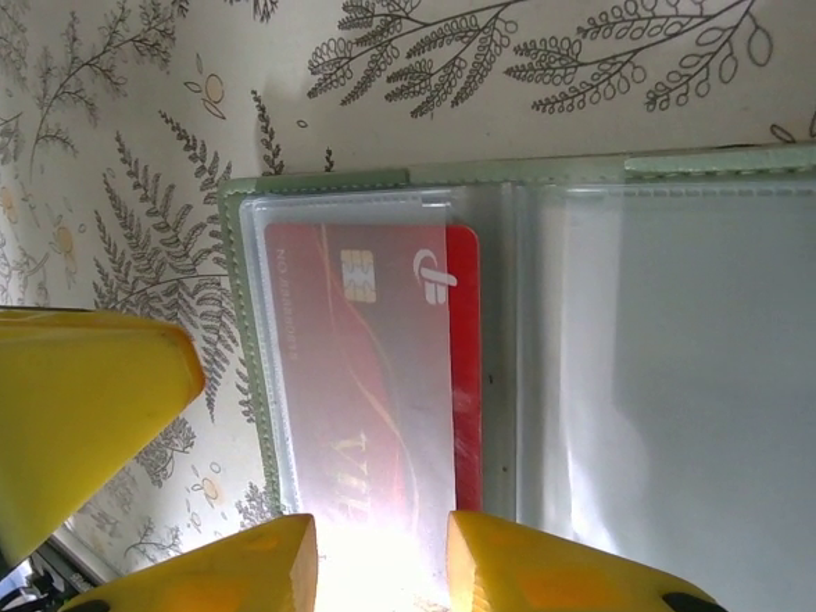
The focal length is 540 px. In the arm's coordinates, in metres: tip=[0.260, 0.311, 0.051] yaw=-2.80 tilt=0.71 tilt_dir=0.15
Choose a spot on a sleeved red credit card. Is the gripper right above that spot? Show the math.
Sleeved red credit card: pixel (376, 304)
Going straight down, the gripper lands at: (467, 469)
Gap right in the picture ≈ -0.021 m
Gap up in the picture ≈ 0.033 m
Picture right, in the arm's axes = (cos(yaw), sin(yaw)) = (cos(-2.80), sin(-2.80)) = (-0.942, -0.335)
Picture up, in the arm's axes = (-sin(yaw), cos(yaw)) = (0.335, -0.942)
Move = gap right × picture right + gap up × picture up = -0.021 × (-0.942, -0.335) + 0.033 × (0.335, -0.942) = (0.031, -0.024) m
Target = tip + move = (0.260, 0.311) + (0.031, -0.024) = (0.291, 0.287) m
Distance to move = √(0.031² + (-0.024)²) = 0.039 m
Lined up (within 0.02 m)? 0.039 ≥ 0.02, so no
